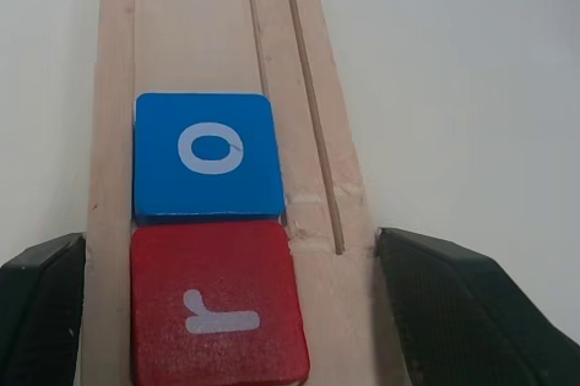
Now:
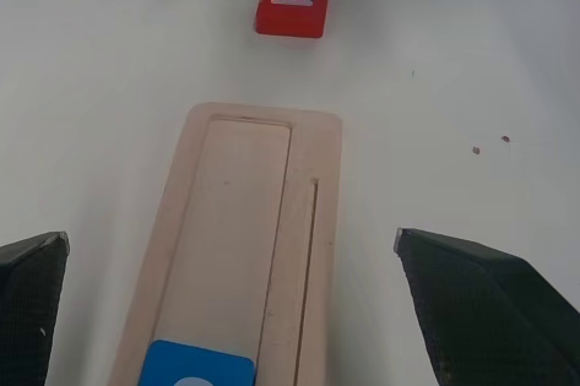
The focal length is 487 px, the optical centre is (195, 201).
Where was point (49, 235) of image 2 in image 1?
on the gripper
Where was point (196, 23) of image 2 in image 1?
out of view
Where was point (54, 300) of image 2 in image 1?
on the gripper
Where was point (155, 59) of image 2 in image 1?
out of view
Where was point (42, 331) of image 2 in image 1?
on the gripper
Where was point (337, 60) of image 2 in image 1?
out of view
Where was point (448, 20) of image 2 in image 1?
out of view
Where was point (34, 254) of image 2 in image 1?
on the gripper
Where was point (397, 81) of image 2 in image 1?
out of view
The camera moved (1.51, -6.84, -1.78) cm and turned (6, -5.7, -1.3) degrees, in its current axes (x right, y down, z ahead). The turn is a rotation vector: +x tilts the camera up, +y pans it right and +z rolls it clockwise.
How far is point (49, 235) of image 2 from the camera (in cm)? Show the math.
Same point in image 1: it moves with the camera, so can't triangulate
Depth ~ 9.8 cm
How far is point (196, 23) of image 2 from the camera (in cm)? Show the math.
Same point in image 1: out of view, so can't triangulate
Depth ~ 23.7 cm
